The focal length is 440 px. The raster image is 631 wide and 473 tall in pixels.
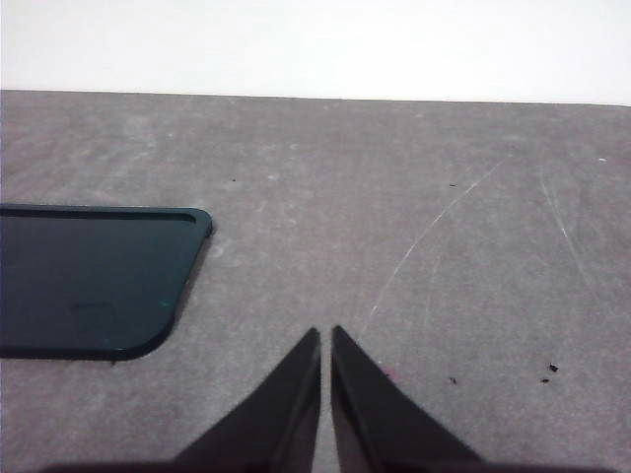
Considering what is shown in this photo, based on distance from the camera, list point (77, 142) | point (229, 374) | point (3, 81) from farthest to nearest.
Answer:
point (3, 81) → point (77, 142) → point (229, 374)

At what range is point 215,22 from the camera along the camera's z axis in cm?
61.4

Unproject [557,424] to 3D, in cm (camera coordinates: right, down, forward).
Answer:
(12.1, 9.8, 23.1)

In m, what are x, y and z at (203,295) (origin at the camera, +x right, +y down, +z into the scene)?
(-0.083, 0.041, 0.307)

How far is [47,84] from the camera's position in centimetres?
66.3

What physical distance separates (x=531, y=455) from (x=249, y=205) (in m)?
0.29

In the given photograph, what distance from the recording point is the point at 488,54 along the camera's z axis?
631 millimetres

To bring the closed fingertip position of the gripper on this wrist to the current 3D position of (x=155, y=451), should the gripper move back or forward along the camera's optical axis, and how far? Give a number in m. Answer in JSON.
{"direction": "forward", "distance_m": 0.091}

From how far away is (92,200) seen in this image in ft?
1.35

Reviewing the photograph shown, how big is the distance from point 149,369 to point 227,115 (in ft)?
1.39

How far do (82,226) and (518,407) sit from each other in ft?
1.13

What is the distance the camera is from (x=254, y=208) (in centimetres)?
40.6

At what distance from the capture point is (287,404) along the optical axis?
0.08m

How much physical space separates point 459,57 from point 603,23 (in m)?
0.19

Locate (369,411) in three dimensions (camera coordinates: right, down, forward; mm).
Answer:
(8, 31, 80)

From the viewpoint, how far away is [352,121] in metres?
0.60

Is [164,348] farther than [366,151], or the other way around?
[366,151]

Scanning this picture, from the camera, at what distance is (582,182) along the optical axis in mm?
463

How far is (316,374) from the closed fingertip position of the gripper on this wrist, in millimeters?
20

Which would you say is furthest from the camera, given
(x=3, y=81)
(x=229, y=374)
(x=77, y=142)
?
(x=3, y=81)

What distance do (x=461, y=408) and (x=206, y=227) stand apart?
23.7 cm

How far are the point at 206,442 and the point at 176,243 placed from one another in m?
0.30

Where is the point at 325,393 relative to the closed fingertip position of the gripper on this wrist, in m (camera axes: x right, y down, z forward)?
(0.000, 0.057, 0.120)

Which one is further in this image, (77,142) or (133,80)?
(133,80)

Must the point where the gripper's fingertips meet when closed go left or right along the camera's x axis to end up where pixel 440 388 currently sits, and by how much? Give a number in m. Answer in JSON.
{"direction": "right", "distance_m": 0.064}

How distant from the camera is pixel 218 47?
63.2cm

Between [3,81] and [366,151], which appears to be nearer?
[366,151]
